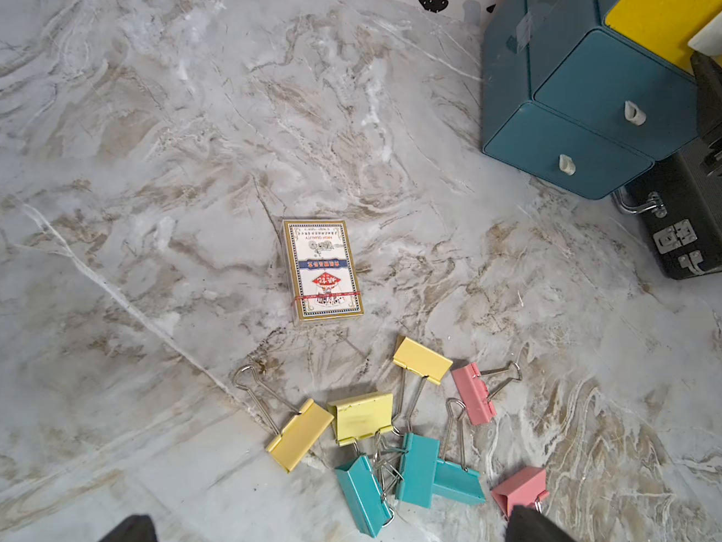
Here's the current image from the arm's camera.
Input: Horizontal alignment with the yellow binder clip at pixel (303, 429) requires moving which way, left or right? Use a full sentence.
Output: Relative to the gripper, the yellow binder clip at pixel (303, 429) is on the left.
Input: Does the end effector need a leftward or rightward shift to align with the pink clip at pixel (523, 491)? Use a full sentence.
Output: Aligning the TCP with the pink clip at pixel (523, 491) requires a shift to the right.
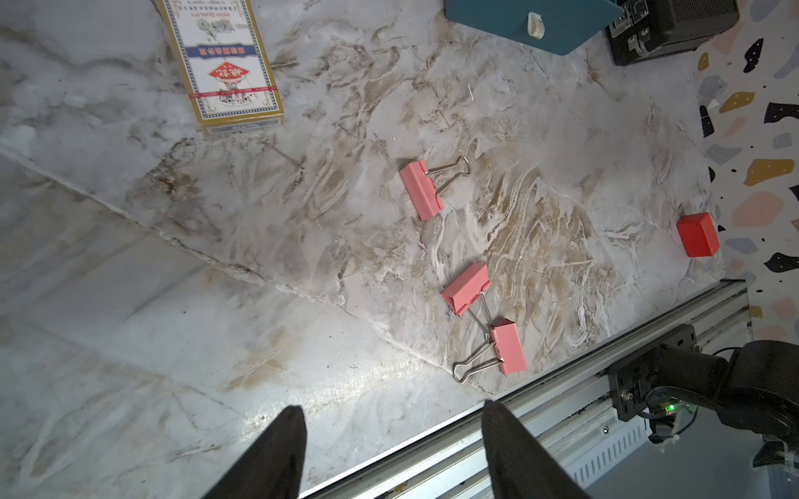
Input: Horizontal alignment with the pink binder clip at pixel (420, 186) requires moving which way, left or right? Use a full sentence.
Output: Relative to the gripper, the pink binder clip at pixel (420, 186) is on the right.
Input: Does the end effector need a leftward or rightward shift to align with the dark blue label? Use a full sentence.
Output: Aligning the TCP with the dark blue label requires a shift to the left.
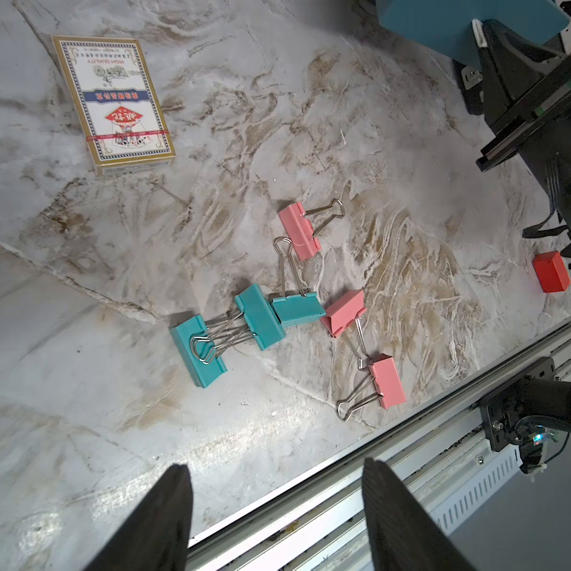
Input: Horizontal alignment with the teal binder clip at pixel (260, 318) requires moving which way, left or right? Use a full sentence.
Output: Relative to the gripper, the teal binder clip at pixel (260, 318) is on the left.
Input: Does the end effector need a leftward or rightward shift to align with the pink clip at pixel (346, 310)? Use a full sentence.
Output: Aligning the TCP with the pink clip at pixel (346, 310) requires a shift to the right.
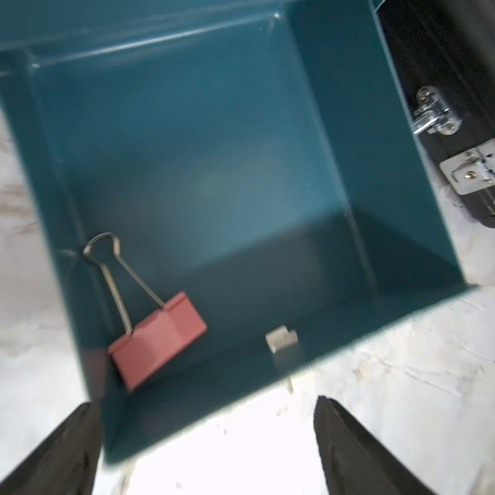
Input: Horizontal alignment with the pink binder clip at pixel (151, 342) requires moving which way, left or right? Use a full sentence.
Output: Relative to the gripper, the pink binder clip is on the left.
